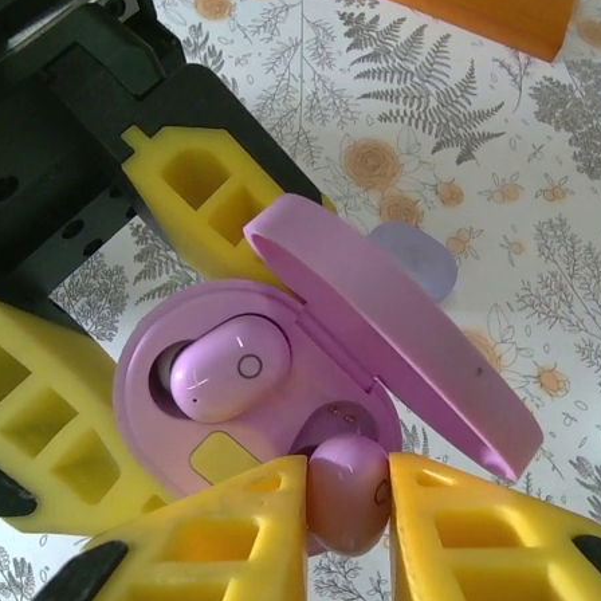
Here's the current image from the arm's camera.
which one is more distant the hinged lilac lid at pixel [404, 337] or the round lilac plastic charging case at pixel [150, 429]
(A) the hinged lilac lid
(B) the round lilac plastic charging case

B

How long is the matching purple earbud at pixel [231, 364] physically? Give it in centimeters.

2.1 cm

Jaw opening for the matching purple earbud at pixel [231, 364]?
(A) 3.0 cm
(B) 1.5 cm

B

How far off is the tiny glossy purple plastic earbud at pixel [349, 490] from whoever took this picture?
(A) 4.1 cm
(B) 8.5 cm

B

